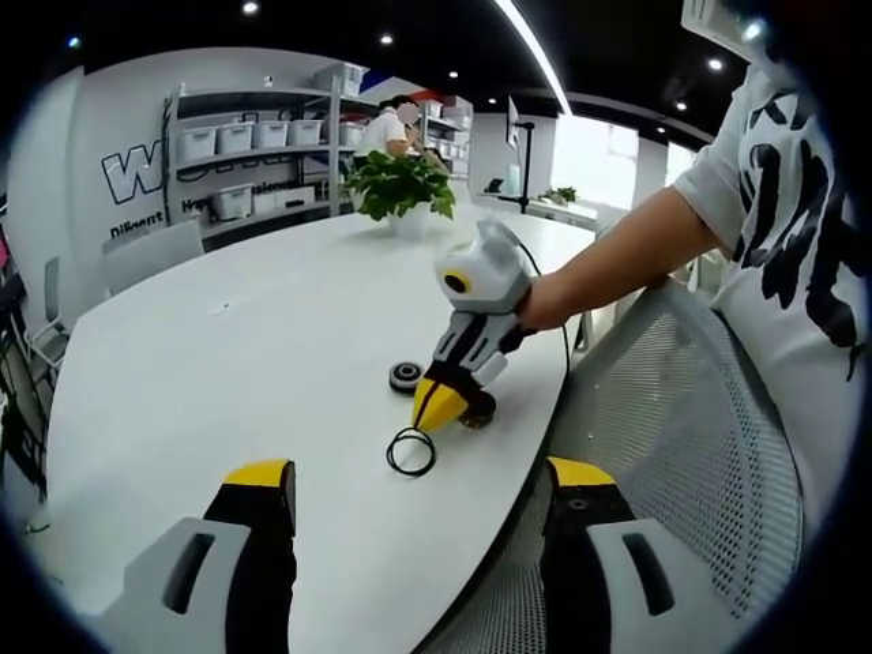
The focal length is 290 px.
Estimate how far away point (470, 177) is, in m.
5.019
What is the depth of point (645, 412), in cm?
20.1
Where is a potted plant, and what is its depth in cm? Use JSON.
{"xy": [397, 185], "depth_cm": 82.8}
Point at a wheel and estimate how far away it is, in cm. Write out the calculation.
Position in the image: (405, 376)
Endpoints: (397, 392), (410, 361)
Size in pixels = √((410 − 397)² + (392 − 361)²) = 34 px
True size ≈ 3.9 cm
Depth = focal length × true size ÷ size in pixels = 290 × 3.9 ÷ 34 = 33.3 cm
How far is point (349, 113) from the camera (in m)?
2.510
